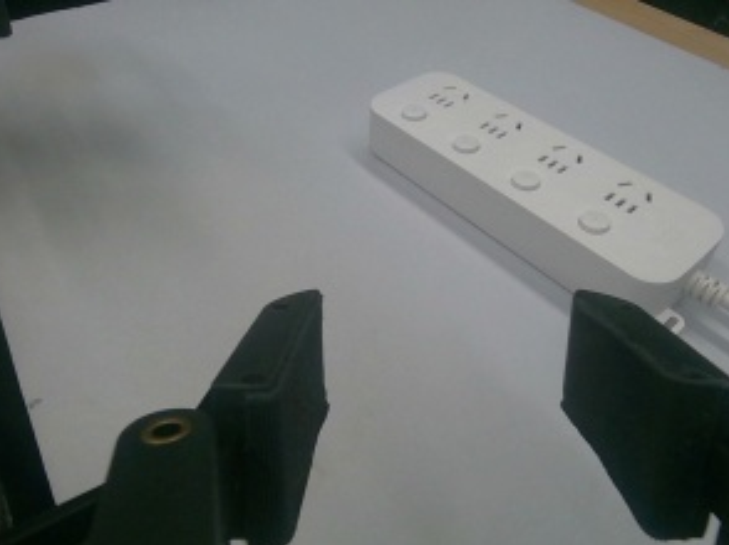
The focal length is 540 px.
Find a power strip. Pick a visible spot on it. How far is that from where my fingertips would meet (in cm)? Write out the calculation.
Where the fingertips would meet: pixel (428, 328), depth ≈ 11.2 cm
Power strip: pixel (541, 187), depth ≈ 26.9 cm
Forward = object depth − fingertip depth = 26.9 − 11.2 = 15.7 cm
Right of the fingertips ≈ 6.9 cm
Down from the fingertips ≈ -6.1 cm
Total distance = √(forward² + right² + down²) = √(15.7² + 6.9² + (-6.1)²) = 18.2 cm
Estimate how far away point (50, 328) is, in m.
0.25
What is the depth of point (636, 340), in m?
0.08
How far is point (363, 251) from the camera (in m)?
0.28
